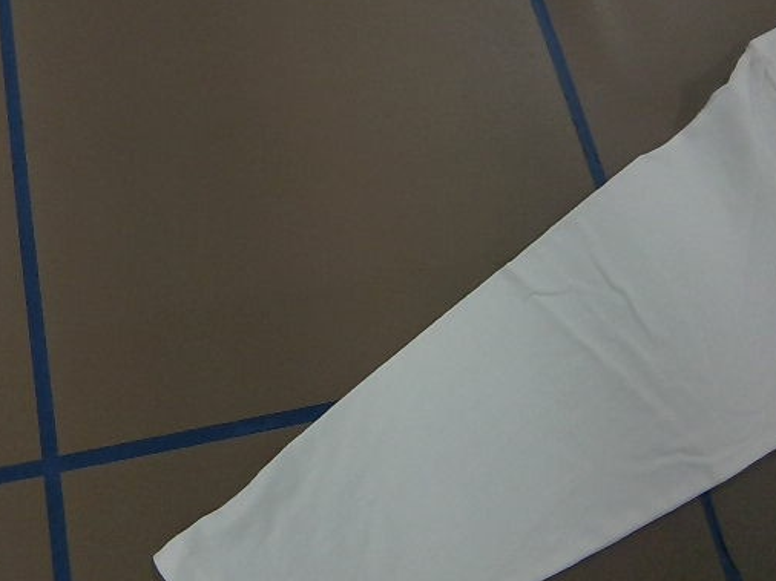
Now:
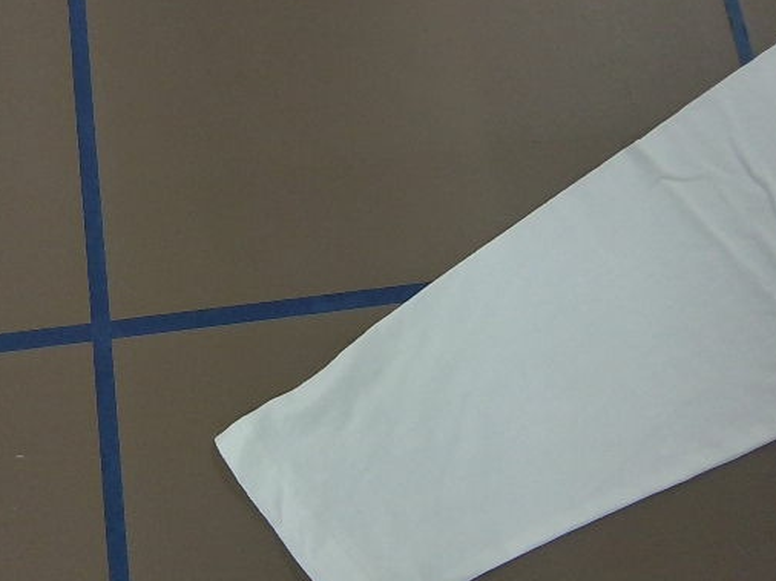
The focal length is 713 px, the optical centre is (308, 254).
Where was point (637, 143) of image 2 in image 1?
[508, 265]
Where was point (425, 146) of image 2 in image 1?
[327, 281]
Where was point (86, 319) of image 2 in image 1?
[37, 456]
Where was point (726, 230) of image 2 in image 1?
[592, 336]
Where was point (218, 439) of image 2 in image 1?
[156, 558]
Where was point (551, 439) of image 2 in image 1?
[449, 535]
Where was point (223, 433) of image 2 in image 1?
[160, 552]
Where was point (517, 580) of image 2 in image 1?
out of view
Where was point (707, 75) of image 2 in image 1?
[568, 200]
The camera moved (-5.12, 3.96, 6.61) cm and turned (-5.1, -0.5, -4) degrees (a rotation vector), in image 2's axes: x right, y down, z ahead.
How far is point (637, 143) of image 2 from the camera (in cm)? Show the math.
Match in image 1: (508, 265)
Lens distortion: small
Without the rotation = (508, 265) rotated by (5.1, 0.5, 4) degrees = (516, 216)
Parallax in x = 516 - 637 = -121 px
Pixels from centre = 516 - 308 = 208 px
Depth = (focal length * move right - pixels from centre * move ahead) / parallax = (713 * (-5.12) - 208 * 6.61) / (-121) = (-3650.56 - 1374.88) / (-121) = -5025.44 / (-121) = 41.5 cm
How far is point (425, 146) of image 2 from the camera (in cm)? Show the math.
Match in image 1: (327, 281)
Lens distortion: small
Without the rotation = (327, 281) rotated by (5.1, 0.5, 4) degrees = (334, 219)
Parallax in x = 334 - 425 = -91 px
Pixels from centre = 334 - 308 = 26 px
Depth = (focal length * move right - pixels from centre * move ahead) / parallax = (713 * (-5.12) - 26 * 6.61) / (-91) = (-3650.56 - 171.86) / (-91) = -3822.42 / (-91) = 42.0 cm
